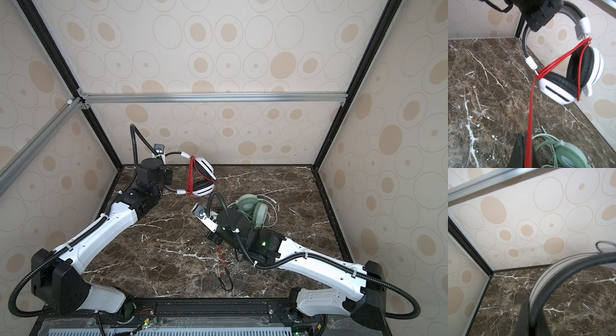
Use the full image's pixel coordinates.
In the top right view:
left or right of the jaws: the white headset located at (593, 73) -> right
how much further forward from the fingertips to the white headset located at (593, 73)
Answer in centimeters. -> 13.0
